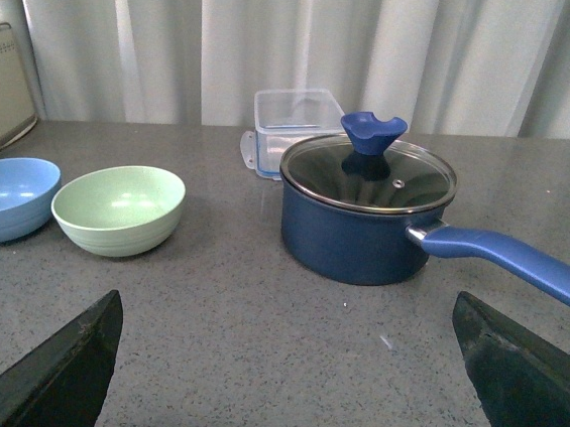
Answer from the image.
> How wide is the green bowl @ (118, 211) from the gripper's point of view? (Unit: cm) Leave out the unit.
12.6
